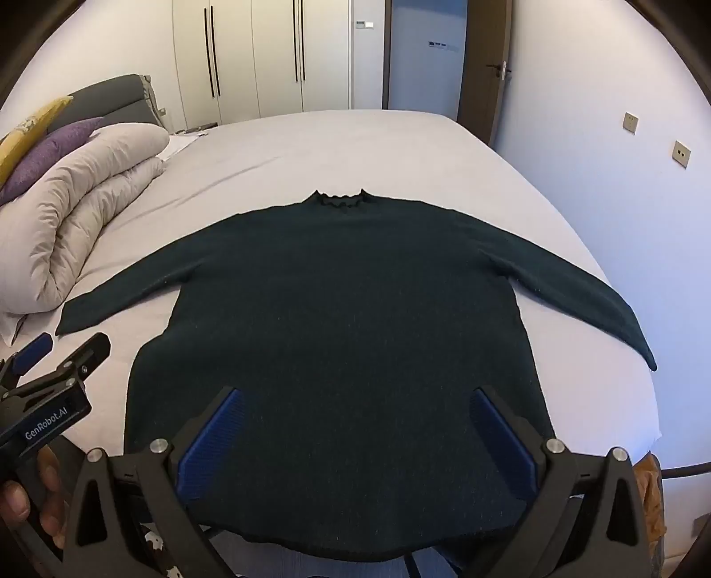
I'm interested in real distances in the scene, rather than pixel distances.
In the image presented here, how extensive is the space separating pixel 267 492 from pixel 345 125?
1239 mm

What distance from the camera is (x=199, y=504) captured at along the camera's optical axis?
0.162 m

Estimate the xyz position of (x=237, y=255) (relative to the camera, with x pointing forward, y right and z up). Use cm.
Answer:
(37.5, -17.4, 7.2)

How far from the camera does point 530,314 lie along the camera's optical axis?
0.301 metres

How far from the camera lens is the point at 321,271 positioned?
0.345 metres

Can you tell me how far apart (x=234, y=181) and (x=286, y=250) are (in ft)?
1.420

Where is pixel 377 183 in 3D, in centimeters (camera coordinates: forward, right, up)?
(57.5, 4.9, 27.3)

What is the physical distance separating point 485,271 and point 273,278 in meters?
0.283

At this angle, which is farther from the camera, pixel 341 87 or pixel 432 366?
pixel 341 87

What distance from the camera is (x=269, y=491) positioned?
7.03 inches

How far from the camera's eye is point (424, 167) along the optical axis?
64.7 centimetres

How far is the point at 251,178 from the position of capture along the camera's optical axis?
0.638 meters

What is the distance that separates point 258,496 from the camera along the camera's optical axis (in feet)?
0.572

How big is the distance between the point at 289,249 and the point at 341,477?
0.986 feet

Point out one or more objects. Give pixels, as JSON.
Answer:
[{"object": "pillows", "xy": [40, 138]}]

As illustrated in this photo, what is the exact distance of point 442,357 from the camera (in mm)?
261

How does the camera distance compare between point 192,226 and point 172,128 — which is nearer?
point 192,226

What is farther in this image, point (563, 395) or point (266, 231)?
point (266, 231)
